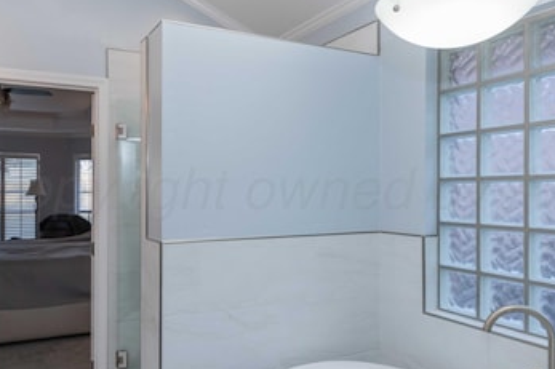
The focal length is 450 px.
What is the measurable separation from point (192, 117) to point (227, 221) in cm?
47

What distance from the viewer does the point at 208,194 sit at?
75.2 inches

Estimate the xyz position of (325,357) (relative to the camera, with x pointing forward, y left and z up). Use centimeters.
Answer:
(222, -22, -83)

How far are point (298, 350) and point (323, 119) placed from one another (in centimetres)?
110

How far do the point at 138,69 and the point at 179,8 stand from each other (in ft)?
1.75

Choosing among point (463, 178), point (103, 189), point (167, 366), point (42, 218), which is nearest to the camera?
point (167, 366)

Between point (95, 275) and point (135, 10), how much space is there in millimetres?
1719

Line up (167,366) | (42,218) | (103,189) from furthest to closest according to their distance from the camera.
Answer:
(42,218)
(103,189)
(167,366)

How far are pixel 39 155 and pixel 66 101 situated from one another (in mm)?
1640

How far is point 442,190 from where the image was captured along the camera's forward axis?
224cm

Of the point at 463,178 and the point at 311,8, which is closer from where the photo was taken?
the point at 463,178

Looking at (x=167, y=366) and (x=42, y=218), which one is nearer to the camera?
(x=167, y=366)

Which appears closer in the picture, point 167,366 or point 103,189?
point 167,366

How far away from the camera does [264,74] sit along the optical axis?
206cm

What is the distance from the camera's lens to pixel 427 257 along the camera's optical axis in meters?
2.22

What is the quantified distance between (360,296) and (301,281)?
37cm

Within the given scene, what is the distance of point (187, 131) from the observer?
1868 millimetres

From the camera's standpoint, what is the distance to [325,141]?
2256 mm

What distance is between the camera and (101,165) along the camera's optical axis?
2712 mm

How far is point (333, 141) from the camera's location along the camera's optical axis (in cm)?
228

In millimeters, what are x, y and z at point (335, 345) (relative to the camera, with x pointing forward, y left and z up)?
(2251, -265, -787)

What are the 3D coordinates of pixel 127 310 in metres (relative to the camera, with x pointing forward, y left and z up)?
(2.78, 0.97, -0.81)

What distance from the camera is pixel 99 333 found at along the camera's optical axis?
2.71 meters
